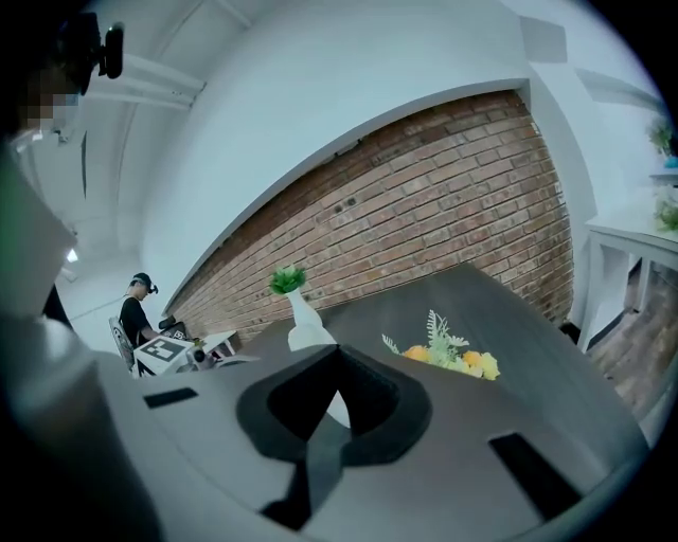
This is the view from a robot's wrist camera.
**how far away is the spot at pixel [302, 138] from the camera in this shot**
55.5 centimeters

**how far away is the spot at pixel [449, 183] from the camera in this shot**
54.3 centimeters

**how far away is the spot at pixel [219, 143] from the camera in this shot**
69.1 centimeters

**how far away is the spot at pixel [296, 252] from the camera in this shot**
86.7 centimeters

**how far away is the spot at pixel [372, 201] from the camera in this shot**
67.0 centimeters

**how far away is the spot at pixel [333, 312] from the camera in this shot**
76.9 centimeters

